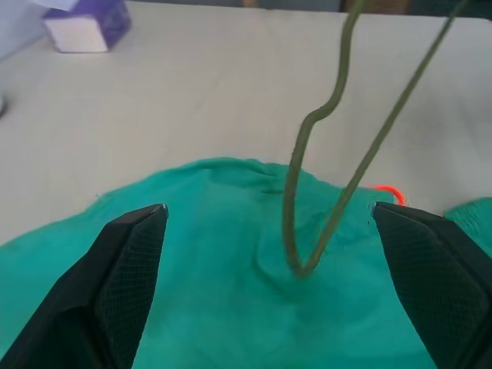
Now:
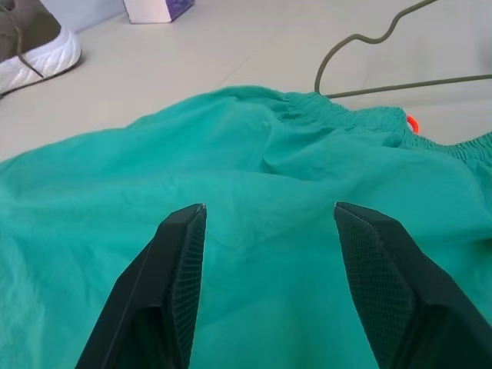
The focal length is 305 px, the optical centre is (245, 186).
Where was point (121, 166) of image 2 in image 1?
hidden
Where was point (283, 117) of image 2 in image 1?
[268, 191]
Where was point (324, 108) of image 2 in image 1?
[311, 186]
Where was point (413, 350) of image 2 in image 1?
on the gripper
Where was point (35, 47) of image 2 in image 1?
out of view
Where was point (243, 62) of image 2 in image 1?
[203, 109]
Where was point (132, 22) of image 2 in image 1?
[61, 51]
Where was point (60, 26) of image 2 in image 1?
out of view
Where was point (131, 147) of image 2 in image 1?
hidden
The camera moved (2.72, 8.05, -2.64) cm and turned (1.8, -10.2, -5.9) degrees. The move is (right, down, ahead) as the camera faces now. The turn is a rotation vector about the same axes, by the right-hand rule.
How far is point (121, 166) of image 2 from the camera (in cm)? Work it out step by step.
In image 1: hidden, so can't triangulate
Estimated depth ≈ 26.0 cm
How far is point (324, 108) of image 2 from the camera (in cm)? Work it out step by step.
In image 1: (311, 186)
Lens distortion: small
Corrected for the turn = (311, 186) rotated by (-1.8, 10.2, 5.9) degrees = (370, 206)
Parallax in y = 206 - 108 = 98 px
Pixels from centre = 206 - 186 = 20 px
Depth = (focal length * move down - pixels from centre * move ahead) / parallax = (305 * 8.05 - 20 * (-2.64)) / 98 = (2455.25 - (-52.8)) / 98 = 2508.05 / 98 = 25.6 cm
